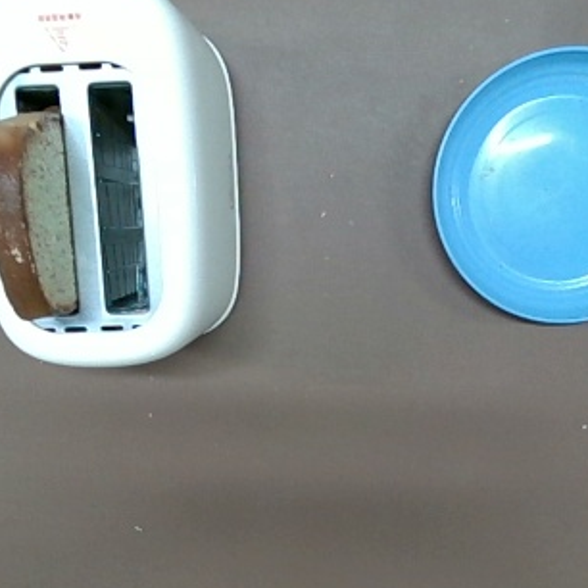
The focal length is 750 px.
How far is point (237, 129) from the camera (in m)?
0.56
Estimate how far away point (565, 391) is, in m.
0.59
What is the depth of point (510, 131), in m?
0.55
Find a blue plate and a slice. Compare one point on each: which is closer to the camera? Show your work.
Blue plate: at (571, 168), depth ≈ 55.3 cm
Slice: at (22, 148), depth ≈ 35.4 cm
Depths: 35.4 < 55.3
Answer: slice
